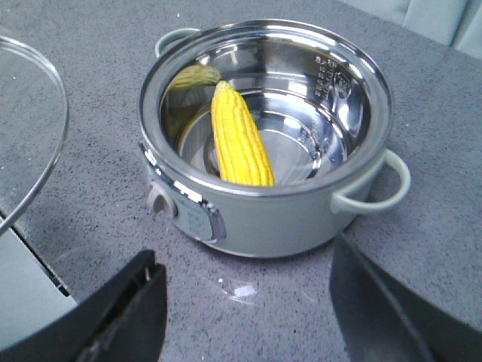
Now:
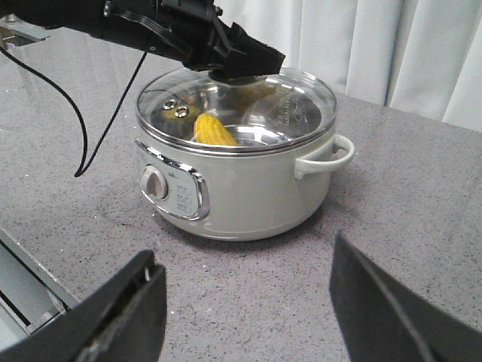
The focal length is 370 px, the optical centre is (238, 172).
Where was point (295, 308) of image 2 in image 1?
[316, 343]
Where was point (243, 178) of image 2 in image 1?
[266, 215]
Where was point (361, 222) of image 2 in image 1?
[402, 230]
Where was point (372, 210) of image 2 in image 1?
[416, 212]
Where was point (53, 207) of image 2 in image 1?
[59, 190]
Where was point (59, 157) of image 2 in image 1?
[62, 118]
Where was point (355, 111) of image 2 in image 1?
[413, 55]
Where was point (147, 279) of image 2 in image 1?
on the gripper
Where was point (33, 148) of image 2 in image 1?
[34, 103]
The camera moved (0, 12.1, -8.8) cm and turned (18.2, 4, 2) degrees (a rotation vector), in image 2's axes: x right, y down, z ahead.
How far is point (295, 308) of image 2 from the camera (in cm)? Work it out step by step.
Match in image 1: (316, 343)
Lens distortion: small
With the camera's turn undone = (316, 343) rotated by (-18.2, -4, -2) degrees = (314, 509)
Parallax in y = 509 − 308 = 201 px
Pixels from centre = 509 − 172 = 337 px
Depth = (focal length × move down − pixels from centre × move ahead) ÷ parallax = (370 × 12.1 − 337 × (-8.8)) ÷ 201 = (4477 − (-2965.6)) ÷ 201 = 7442.6 ÷ 201 = 37.0 cm
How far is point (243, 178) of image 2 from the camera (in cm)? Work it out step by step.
Match in image 1: (266, 215)
Lens distortion: small
With the camera's turn undone = (266, 215) rotated by (-18.2, -4, -2) degrees = (245, 342)
Parallax in y = 342 − 178 = 164 px
Pixels from centre = 342 − 172 = 170 px
Depth = (focal length × move down − pixels from centre × move ahead) ÷ parallax = (370 × 12.1 − 170 × (-8.8)) ÷ 164 = (4477 − (-1496)) ÷ 164 = 5973 ÷ 164 = 36.4 cm
